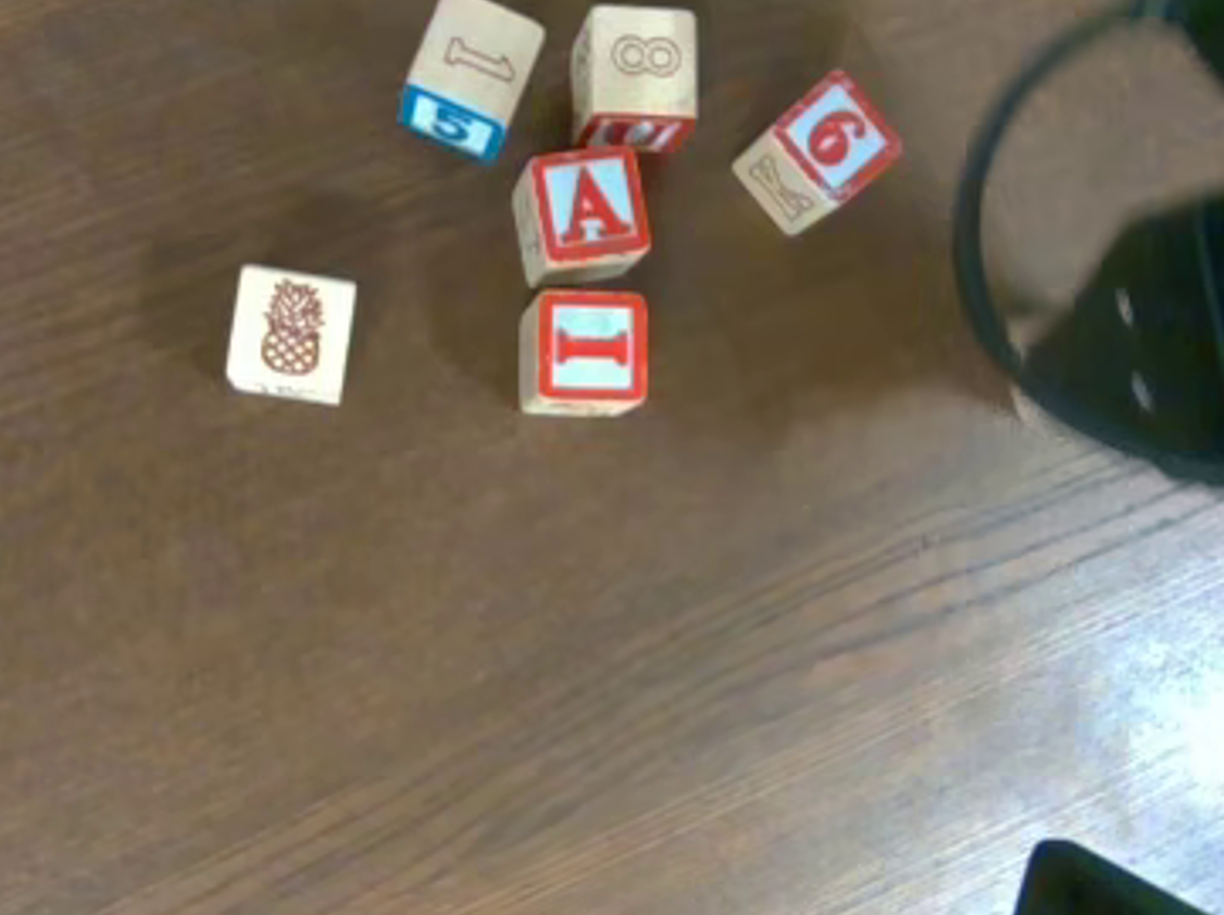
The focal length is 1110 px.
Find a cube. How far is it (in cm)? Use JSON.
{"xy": [483, 45], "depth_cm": 29.9}
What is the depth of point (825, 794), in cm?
33.6
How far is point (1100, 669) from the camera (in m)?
0.35
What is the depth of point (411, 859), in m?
0.32
